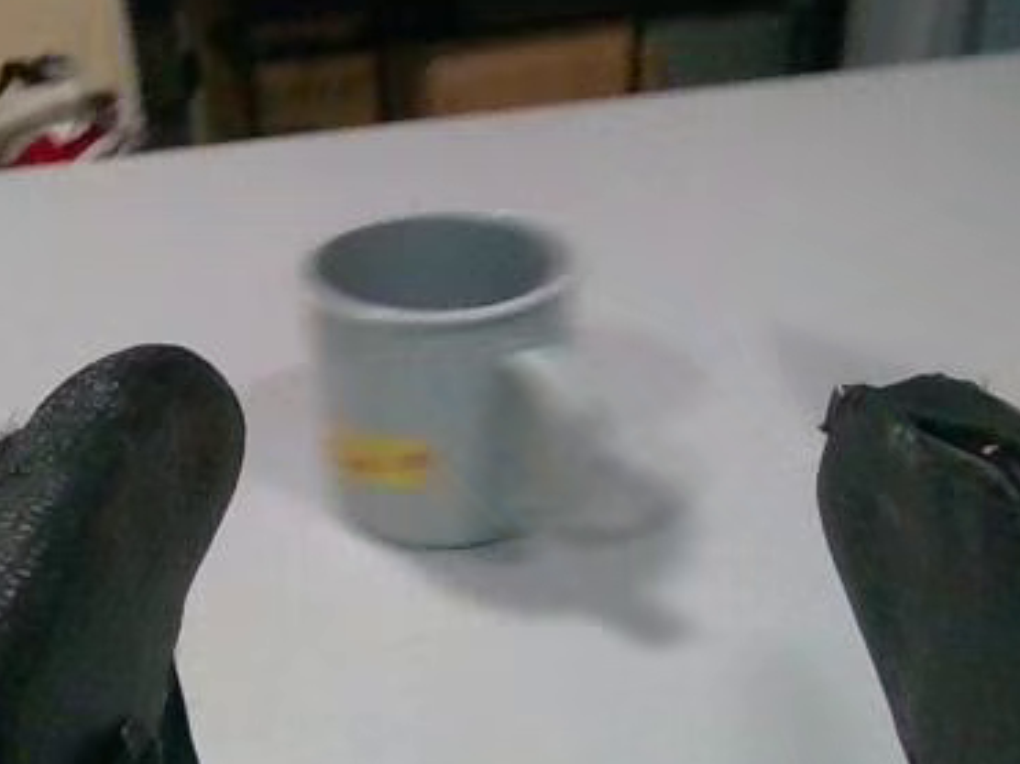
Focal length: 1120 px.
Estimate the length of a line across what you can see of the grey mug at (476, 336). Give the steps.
True size: about 10.7 cm
Opposite edges: (461, 215), (502, 537)
Size in pixels = sqrt((502 - 461)^2 + (537 - 215)^2) = 325 px
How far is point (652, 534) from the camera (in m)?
0.337
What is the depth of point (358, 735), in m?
0.270
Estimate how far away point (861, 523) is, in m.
0.092
